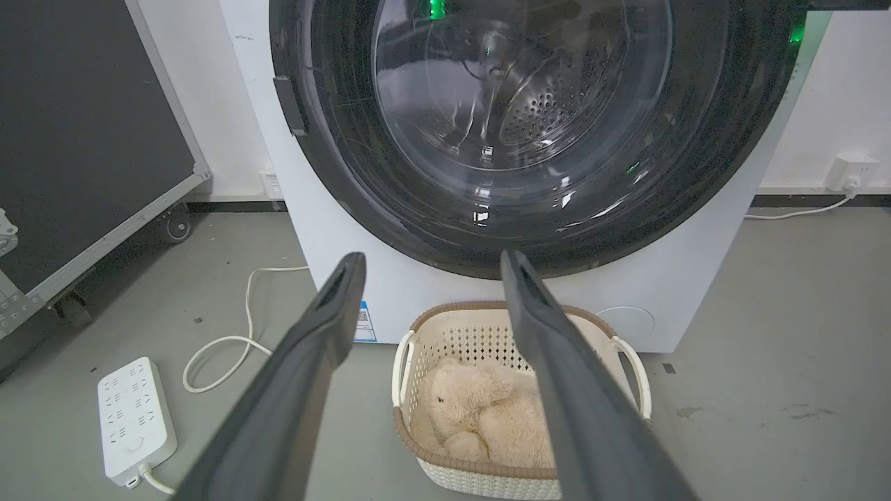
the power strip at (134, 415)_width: 11.6 cm
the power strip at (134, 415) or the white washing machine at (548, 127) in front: the white washing machine
